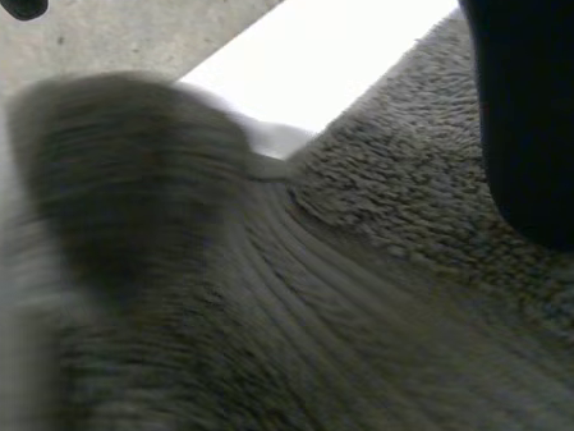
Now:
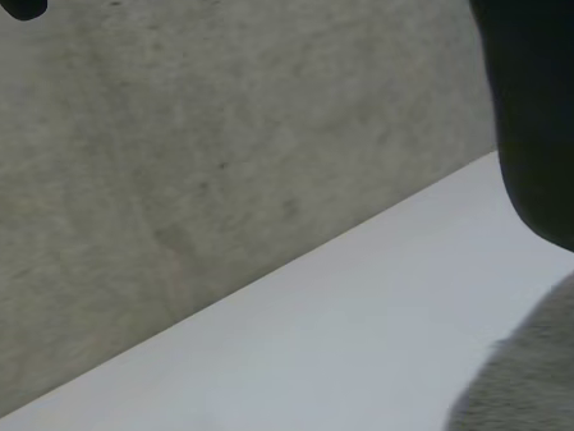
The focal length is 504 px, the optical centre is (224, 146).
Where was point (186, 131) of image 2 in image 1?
out of view
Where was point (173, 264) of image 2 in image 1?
out of view
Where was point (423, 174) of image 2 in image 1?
out of view
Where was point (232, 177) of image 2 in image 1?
out of view
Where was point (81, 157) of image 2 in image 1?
out of view
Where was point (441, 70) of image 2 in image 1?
out of view
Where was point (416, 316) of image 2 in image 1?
out of view
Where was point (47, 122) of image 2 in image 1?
out of view
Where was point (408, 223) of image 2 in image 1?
out of view
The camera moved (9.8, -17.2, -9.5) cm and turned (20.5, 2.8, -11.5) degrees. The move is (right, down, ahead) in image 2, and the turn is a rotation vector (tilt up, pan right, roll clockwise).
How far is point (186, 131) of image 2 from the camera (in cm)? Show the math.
Match in image 1: out of view, so can't triangulate
Depth ≈ 69.3 cm
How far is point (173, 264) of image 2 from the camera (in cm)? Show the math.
Match in image 1: out of view, so can't triangulate
Depth ≈ 66.7 cm
